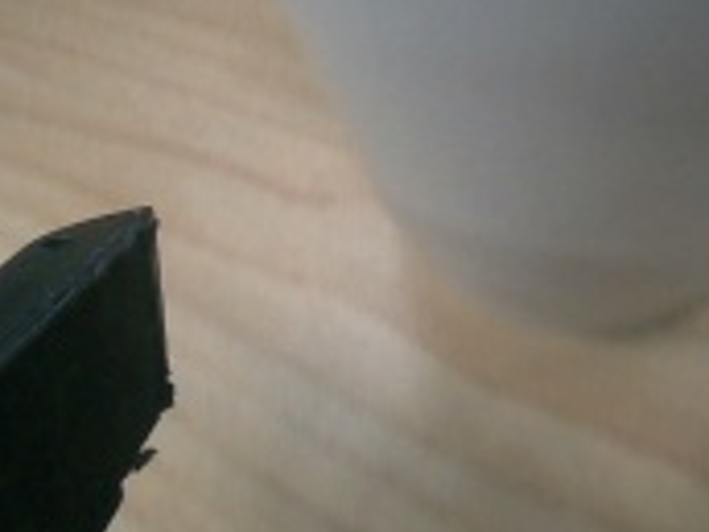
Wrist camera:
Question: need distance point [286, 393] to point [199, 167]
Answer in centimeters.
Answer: about 5.2cm

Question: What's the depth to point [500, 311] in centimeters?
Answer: about 13.4cm

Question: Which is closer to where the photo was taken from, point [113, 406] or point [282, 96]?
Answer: point [113, 406]

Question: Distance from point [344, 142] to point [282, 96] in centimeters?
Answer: about 1.9cm

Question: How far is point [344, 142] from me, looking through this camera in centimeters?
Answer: about 16.3cm

